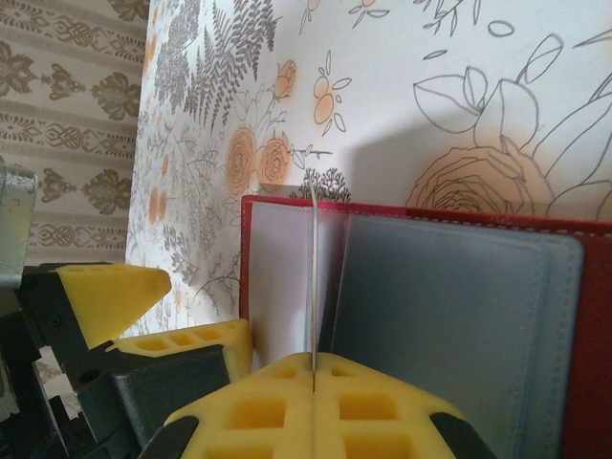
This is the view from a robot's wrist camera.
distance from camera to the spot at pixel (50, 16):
488 mm
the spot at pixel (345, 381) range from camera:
75 mm
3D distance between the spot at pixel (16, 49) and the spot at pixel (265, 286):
537 mm
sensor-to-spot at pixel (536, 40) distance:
83 mm
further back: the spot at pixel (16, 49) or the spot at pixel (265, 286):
the spot at pixel (16, 49)
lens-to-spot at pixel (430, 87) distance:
106 mm
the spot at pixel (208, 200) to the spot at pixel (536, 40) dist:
207 mm
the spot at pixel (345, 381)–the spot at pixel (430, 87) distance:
82 mm
